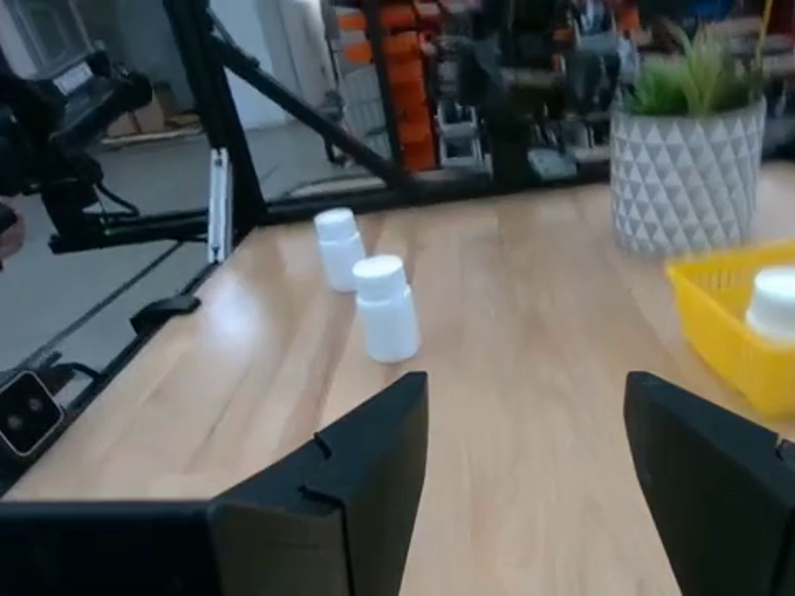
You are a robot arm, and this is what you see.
Q: Picture a shutter sliding up over the image from the bottom. Which gets covered first: the plant or the white bottle located at 388,320?
A: the white bottle
Q: To nest the white bottle located at 388,320 onto the plant, which horizontal direction must the white bottle located at 388,320 move as the camera sees it: left or right?
A: right
Q: Told to pick the object farther left in the photo, which should the robot choose: the white bottle located at 388,320 or the plant?
A: the white bottle
Q: A caption banner slides in from one edge of the photo. From which edge, bottom or top, must it come to cover the white bottle located at 388,320 before the plant?
A: bottom
